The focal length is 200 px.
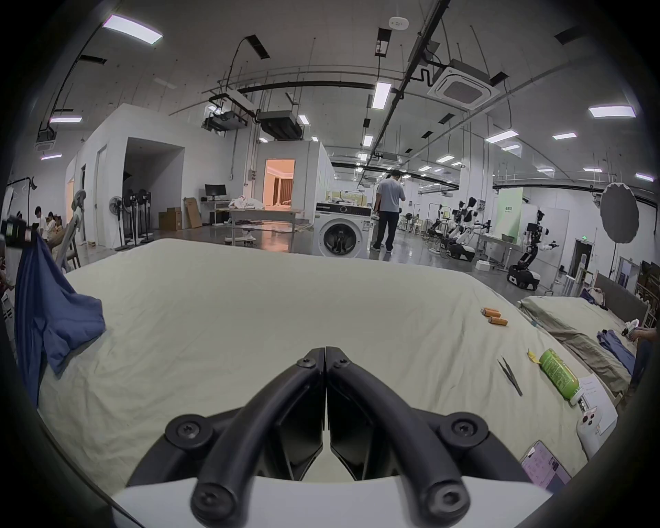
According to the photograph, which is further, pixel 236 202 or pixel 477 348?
pixel 236 202

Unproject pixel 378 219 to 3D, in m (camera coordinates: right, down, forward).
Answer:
(0.969, -0.905, 3.774)

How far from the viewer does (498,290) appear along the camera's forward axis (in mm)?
2349

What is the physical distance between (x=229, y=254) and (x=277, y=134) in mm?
6447

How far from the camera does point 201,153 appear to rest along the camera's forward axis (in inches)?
175.22

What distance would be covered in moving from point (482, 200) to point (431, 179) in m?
2.329

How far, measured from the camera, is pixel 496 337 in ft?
1.293

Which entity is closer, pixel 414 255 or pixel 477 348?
pixel 477 348

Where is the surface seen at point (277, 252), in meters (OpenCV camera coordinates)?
(-0.275, -0.063, 0.986)

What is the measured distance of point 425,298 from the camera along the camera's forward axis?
2.022 feet

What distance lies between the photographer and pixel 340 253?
7.122 feet

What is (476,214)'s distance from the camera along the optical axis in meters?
3.715

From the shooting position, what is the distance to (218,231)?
4.654 metres

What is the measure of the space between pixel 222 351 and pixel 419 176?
27.812 feet

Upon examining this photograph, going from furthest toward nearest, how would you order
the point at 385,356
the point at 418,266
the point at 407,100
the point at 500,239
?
1. the point at 407,100
2. the point at 500,239
3. the point at 418,266
4. the point at 385,356

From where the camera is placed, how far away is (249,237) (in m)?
3.228

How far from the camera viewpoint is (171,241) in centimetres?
100.3

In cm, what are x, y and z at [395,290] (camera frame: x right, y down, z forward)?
(23.3, 9.2, 66.5)

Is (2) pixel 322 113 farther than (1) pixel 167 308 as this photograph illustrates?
Yes

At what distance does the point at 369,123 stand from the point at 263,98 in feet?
15.151

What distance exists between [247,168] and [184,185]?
238.4 cm

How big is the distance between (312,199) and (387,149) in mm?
4577

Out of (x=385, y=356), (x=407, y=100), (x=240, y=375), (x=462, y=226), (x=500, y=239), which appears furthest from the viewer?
(x=407, y=100)
